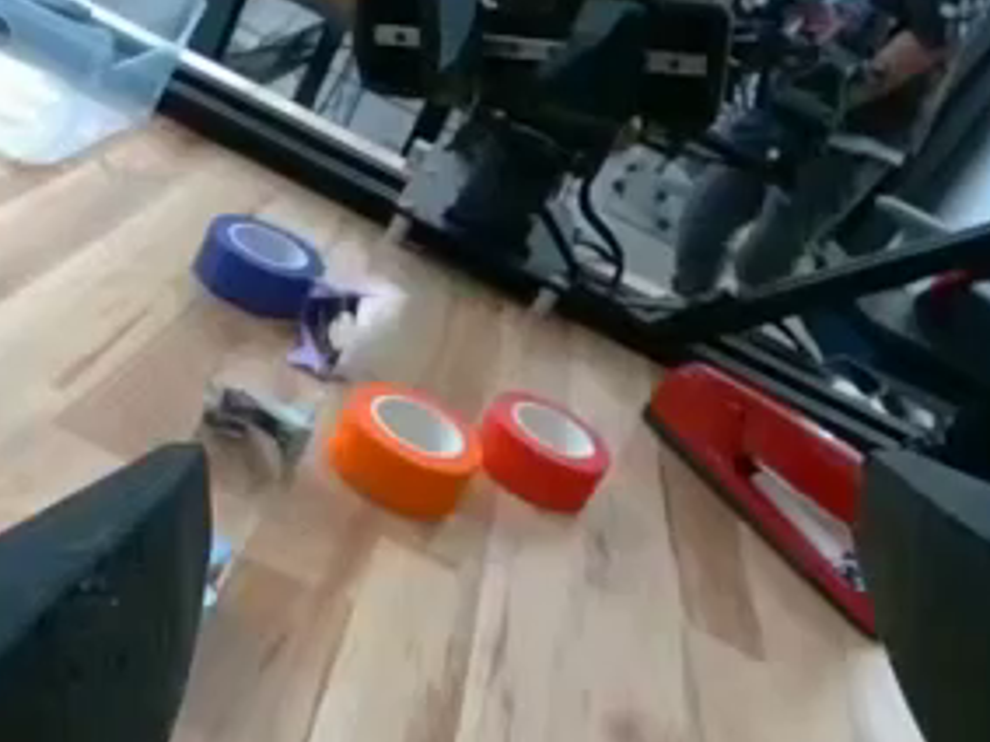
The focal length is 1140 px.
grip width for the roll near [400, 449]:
5.9 centimetres
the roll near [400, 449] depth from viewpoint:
45.6 centimetres
